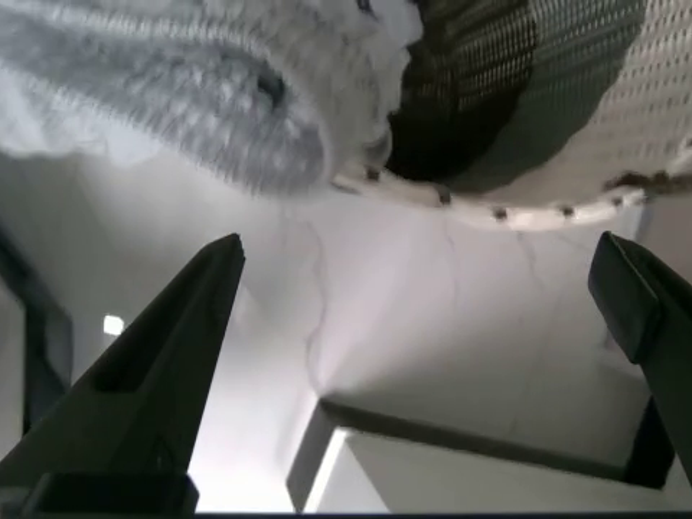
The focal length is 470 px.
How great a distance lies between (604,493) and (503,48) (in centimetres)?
77.8

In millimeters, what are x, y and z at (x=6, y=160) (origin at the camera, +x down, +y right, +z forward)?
(-115, -394, 572)

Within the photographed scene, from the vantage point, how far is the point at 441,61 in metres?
0.68

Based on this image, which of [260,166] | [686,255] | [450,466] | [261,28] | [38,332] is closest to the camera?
[261,28]

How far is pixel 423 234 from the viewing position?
0.76m

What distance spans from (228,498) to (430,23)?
2.525 ft

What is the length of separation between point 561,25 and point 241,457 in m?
0.75

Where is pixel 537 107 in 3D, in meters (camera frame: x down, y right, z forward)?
(-0.182, 0.229, 0.539)

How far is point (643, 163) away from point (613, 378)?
81.6 cm

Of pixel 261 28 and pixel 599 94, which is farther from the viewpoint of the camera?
pixel 599 94

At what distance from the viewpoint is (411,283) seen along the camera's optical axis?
2.513 feet

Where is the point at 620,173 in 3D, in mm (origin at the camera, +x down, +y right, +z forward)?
(-59, 190, 307)

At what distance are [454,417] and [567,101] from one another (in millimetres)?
573

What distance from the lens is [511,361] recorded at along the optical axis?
0.86 meters

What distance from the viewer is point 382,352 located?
766 millimetres

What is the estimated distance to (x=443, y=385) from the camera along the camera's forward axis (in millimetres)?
815

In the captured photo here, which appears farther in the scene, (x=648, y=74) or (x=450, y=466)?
(x=450, y=466)

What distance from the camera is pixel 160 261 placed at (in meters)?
0.64

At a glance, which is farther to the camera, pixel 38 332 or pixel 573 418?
pixel 573 418

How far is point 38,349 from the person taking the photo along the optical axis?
16.12 inches

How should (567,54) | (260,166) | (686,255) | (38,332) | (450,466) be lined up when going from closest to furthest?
(260,166) → (38,332) → (567,54) → (450,466) → (686,255)

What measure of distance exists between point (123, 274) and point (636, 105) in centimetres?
61.5

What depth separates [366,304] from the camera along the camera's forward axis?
74.6cm
